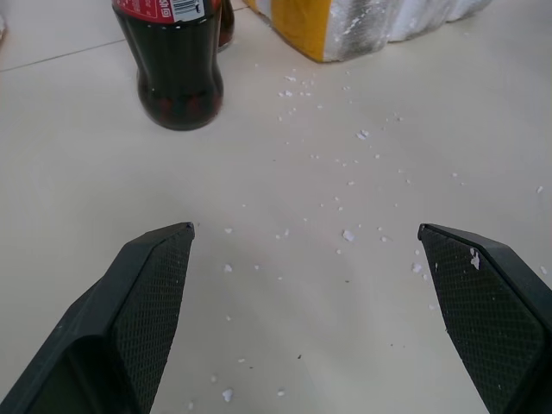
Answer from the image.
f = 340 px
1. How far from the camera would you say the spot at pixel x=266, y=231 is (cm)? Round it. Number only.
19
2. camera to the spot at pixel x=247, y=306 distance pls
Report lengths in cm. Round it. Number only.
17
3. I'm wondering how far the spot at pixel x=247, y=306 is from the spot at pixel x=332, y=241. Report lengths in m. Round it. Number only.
0.06
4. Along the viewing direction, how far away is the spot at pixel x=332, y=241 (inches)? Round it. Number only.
8
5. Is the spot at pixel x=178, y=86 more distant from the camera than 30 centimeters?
No.
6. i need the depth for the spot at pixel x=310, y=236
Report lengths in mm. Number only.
194
